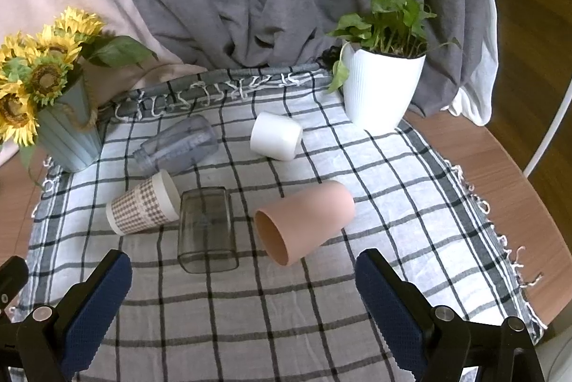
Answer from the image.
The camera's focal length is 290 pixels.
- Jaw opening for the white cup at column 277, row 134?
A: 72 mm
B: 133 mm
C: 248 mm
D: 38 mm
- A
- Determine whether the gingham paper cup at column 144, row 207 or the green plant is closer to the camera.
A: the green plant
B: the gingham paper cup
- B
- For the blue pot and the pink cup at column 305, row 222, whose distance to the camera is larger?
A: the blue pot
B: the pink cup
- A
